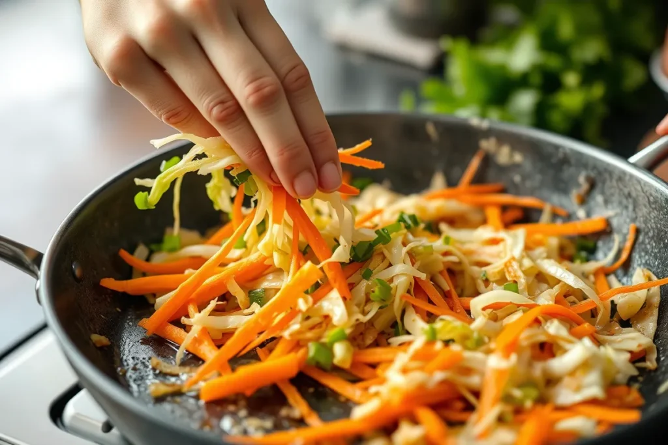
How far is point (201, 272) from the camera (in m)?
0.480
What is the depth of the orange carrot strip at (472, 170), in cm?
60.0
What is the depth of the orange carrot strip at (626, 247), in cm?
53.4
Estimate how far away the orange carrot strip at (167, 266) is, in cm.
51.9
